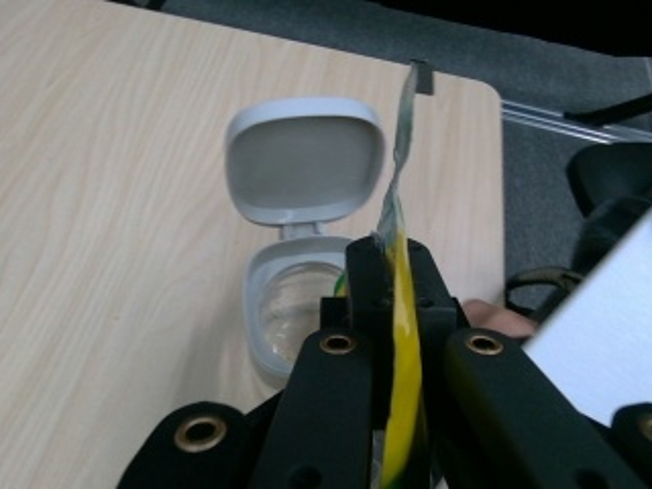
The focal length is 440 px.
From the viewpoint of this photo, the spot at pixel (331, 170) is 22.5 centimeters away.
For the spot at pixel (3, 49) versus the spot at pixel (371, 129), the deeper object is the spot at pixel (3, 49).
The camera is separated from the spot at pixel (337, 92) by 43.8 centimeters.
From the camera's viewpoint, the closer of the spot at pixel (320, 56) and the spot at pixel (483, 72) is the spot at pixel (320, 56).
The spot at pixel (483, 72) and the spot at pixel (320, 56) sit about 109.5 centimeters from each other.
